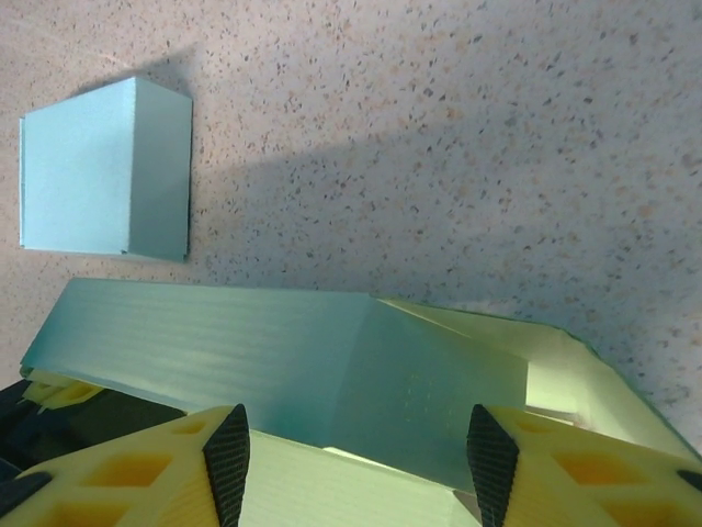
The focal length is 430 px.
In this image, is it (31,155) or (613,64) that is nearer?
(613,64)

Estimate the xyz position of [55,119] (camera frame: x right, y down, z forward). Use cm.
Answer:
(-20.5, -10.3, 29.3)

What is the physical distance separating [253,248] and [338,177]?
69mm

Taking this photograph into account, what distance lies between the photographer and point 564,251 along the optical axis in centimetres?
16.2

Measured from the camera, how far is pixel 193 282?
28.1 centimetres

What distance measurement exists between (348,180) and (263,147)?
6.2 cm

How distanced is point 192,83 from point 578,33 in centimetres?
22.5

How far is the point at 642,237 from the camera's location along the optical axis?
14.9 cm

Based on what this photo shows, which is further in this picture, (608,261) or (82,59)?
(82,59)

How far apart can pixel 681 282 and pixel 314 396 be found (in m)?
0.130

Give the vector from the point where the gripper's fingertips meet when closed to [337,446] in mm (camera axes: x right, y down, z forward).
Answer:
(-5, 5, 1)

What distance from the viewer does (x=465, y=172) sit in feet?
0.598

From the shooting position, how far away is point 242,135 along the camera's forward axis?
253 mm

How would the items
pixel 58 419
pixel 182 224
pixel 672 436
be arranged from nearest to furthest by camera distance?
1. pixel 672 436
2. pixel 58 419
3. pixel 182 224

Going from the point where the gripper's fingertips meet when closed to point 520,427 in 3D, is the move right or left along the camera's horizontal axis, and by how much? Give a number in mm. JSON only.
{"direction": "right", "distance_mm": 29}

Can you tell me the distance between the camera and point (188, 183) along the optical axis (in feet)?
0.909

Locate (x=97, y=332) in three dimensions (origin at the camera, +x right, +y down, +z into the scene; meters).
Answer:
(-0.089, 0.022, 0.149)

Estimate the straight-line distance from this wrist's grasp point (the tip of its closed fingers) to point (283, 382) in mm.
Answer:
24

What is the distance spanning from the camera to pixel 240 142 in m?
0.255

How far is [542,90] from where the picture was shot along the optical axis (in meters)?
0.165

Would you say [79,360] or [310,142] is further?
[310,142]

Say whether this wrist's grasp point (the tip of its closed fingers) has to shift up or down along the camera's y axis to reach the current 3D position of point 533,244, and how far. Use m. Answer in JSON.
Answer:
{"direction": "up", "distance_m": 0.044}

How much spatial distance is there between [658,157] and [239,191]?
8.04 inches

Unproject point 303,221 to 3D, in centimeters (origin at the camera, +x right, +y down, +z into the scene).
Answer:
(-2.6, -2.5, 23.0)

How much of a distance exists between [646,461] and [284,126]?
0.714 ft

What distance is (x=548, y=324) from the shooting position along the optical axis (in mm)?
165

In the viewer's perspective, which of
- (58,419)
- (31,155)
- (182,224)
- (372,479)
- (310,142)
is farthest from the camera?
(31,155)
